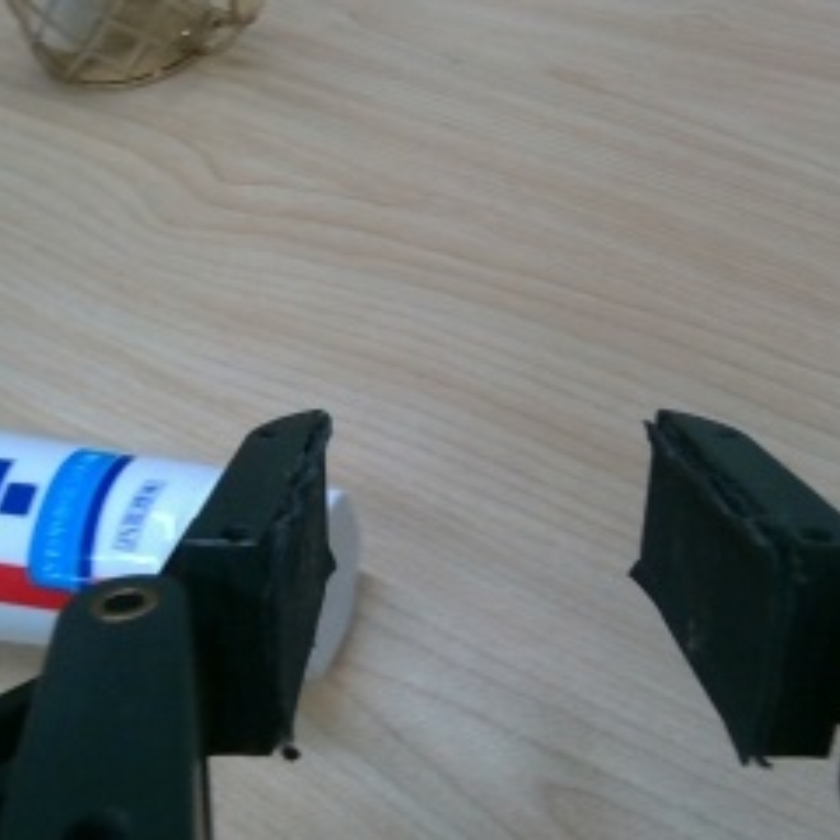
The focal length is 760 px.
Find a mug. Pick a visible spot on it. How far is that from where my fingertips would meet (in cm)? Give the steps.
Where the fingertips would meet: pixel (482, 463), depth: about 11.2 cm
Mug: pixel (134, 40), depth: about 27.7 cm
Forward = object depth - fingertip depth = 27.7 - 11.2 = 16.5 cm
Right of the fingertips: about -11.4 cm
Down from the fingertips: about -14.5 cm
Distance = sqrt(forward^2 + right^2 + down^2) = sqrt(16.5^2 + (-11.4)^2 + (-14.5)^2) = 24.7 cm
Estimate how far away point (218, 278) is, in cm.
22.8
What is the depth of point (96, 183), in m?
0.26
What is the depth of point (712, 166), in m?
0.25
